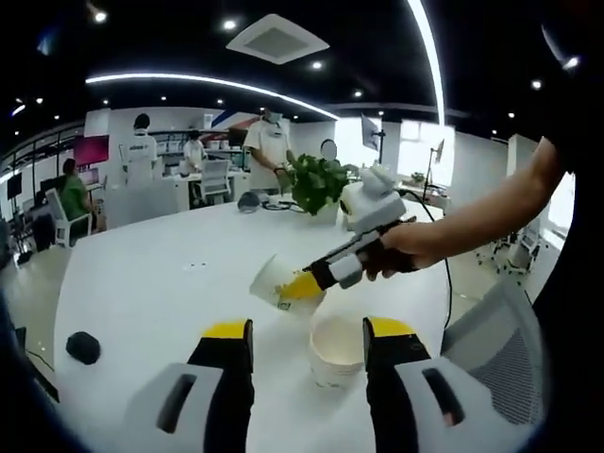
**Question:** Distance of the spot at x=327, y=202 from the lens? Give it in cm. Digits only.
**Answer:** 86.3

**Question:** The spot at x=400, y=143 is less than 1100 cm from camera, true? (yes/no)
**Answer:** yes

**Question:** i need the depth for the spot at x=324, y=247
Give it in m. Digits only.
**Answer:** 0.686

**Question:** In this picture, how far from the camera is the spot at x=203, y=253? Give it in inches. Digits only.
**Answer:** 22.3

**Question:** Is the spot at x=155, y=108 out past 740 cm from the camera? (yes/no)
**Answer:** no

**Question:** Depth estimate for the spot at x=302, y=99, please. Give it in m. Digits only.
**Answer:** 4.739

